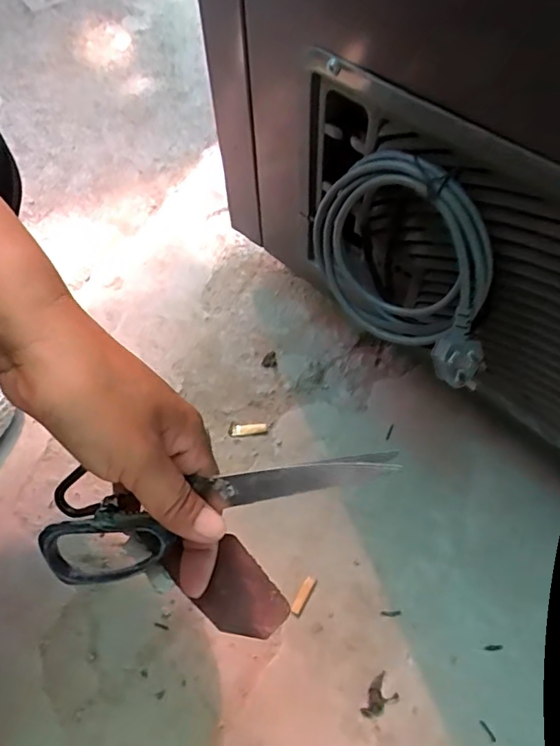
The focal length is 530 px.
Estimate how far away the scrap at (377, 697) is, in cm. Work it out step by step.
Opposite edges: (367, 718), (397, 692)
Physical size ≈ 3.3 cm
Size in the image = √((397 - 367)² + (718 - 692)²) = 40 px
Distance from the camera = focal length · physical size / size in the image = 530 · 3.3 / 40 = 43.7 cm
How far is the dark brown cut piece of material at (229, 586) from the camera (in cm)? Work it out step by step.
Opposite edges: (178, 542), (264, 639)
Physical size ≈ 6.6 cm
Size in the image = √((264 - 178)² + (639 - 542)²) = 130 px
Distance from the camera = focal length · physical size / size in the image = 530 · 6.6 / 130 = 26.9 cm
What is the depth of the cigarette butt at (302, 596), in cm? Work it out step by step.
Opposite edges: (313, 577), (294, 615)
Physical size ≈ 3.8 cm
Size in the image = √((313 - 294)² + (615 - 577)²) = 42 px
Distance from the camera = focal length · physical size / size in the image = 530 · 3.8 / 42 = 48.0 cm
